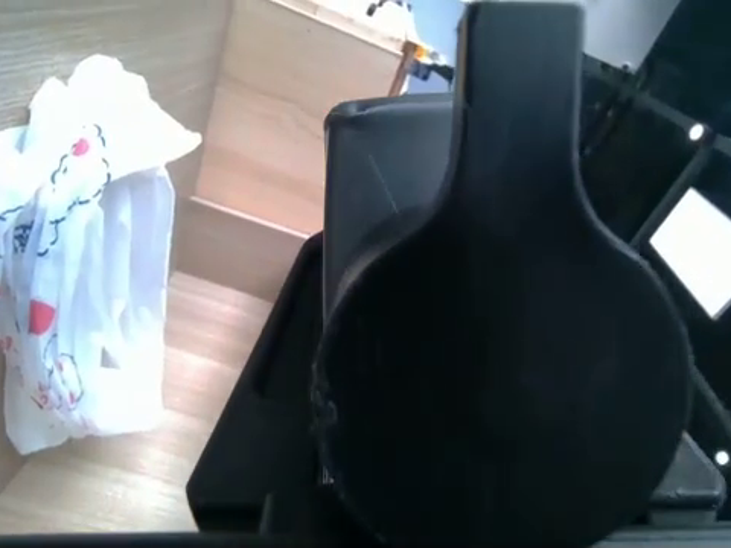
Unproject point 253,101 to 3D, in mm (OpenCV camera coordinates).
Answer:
(-163, -254, 737)

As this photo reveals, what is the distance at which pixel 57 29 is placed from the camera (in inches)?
13.24

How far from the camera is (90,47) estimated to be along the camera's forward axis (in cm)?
38.2

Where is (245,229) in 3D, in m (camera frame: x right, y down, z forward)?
(-0.191, -0.073, 0.813)

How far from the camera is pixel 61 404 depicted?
1.338 feet

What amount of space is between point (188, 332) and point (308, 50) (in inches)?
17.49

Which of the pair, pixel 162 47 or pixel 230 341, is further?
pixel 230 341

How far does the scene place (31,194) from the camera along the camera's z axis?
0.315 meters

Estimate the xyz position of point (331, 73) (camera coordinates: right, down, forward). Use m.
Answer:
(-0.047, -0.286, 0.715)

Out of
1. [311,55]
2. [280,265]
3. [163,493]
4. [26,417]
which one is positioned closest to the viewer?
[26,417]

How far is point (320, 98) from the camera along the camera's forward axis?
73.1 centimetres

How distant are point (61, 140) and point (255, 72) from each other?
0.442 metres

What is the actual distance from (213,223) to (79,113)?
47.8 cm

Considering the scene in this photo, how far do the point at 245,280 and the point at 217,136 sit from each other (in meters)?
0.241

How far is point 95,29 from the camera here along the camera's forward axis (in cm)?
37.8

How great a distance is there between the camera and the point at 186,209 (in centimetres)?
79.3

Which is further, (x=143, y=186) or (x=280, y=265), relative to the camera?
(x=280, y=265)

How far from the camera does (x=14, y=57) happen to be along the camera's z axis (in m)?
0.308

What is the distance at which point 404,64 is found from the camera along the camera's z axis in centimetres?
70.6

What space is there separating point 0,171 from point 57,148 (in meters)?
0.036

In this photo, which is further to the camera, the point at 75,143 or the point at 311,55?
the point at 311,55

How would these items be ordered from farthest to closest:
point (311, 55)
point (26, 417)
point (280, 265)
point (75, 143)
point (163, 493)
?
point (280, 265) > point (311, 55) > point (163, 493) > point (26, 417) > point (75, 143)

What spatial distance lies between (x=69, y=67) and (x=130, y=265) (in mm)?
226
